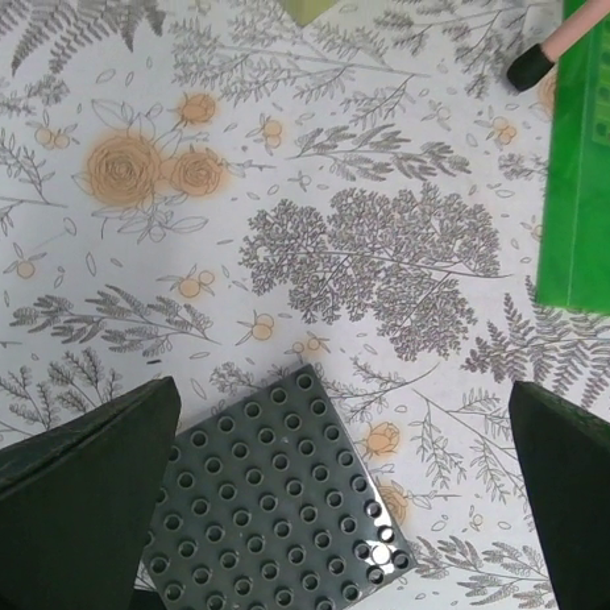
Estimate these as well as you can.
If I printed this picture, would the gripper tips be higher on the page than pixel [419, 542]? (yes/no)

Yes

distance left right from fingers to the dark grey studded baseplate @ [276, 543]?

Left by 3.8 cm

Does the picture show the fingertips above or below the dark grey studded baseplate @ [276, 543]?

Above

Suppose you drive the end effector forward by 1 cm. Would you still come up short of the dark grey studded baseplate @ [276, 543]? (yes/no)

Yes

